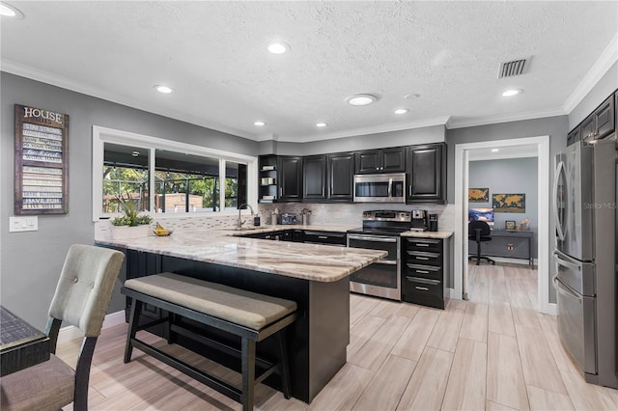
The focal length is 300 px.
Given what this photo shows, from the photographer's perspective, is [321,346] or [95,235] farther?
[95,235]

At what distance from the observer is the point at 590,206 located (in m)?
2.18

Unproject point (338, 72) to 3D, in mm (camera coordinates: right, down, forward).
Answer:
(258, -1162, 2586)

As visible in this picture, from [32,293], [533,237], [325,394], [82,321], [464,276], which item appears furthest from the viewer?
[533,237]

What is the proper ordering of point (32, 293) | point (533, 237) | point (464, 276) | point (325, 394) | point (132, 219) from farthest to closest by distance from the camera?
point (533, 237) → point (464, 276) → point (132, 219) → point (32, 293) → point (325, 394)

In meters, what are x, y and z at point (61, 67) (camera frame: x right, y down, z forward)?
(-2.10, -1.17, 2.50)

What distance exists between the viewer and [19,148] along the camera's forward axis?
250 centimetres

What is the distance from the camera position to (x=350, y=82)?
2795mm

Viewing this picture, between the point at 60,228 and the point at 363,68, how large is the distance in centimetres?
312

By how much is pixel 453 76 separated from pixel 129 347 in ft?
11.8

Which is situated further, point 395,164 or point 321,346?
point 395,164

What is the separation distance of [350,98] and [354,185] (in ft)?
5.41

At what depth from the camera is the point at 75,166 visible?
286 cm

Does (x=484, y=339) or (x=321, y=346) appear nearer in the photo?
(x=321, y=346)

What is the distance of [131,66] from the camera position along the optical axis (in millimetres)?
2475

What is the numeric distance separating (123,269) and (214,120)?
2.21 metres

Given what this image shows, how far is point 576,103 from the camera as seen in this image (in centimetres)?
311

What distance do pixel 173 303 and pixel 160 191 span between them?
7.19 feet

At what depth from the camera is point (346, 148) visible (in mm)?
4797

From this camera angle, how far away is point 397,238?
390 cm

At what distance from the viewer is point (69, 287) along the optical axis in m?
1.59

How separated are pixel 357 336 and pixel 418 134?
9.16 ft

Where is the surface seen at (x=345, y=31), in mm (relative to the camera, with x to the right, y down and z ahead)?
(240, -1157, 1962)
